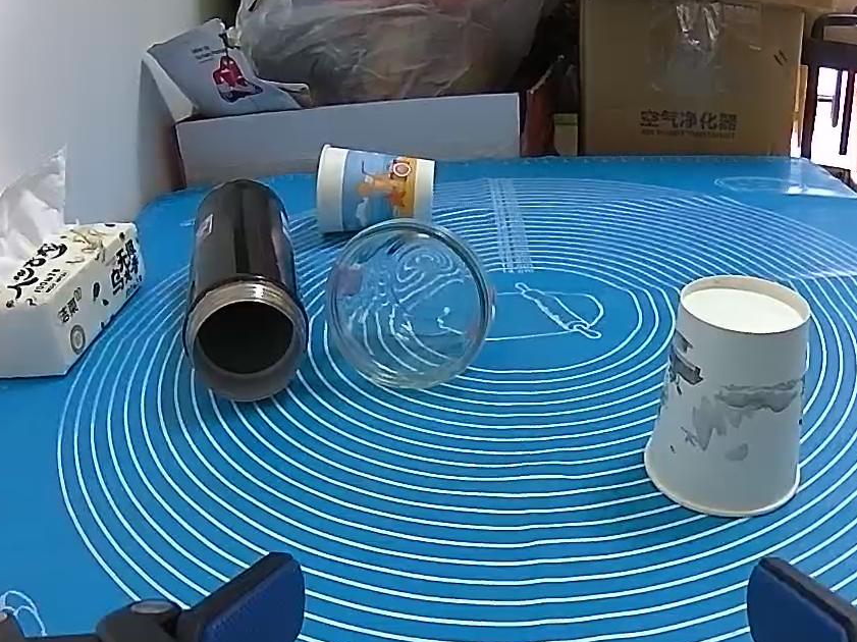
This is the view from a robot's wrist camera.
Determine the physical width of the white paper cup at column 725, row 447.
5.4cm
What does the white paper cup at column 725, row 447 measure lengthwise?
9.5cm
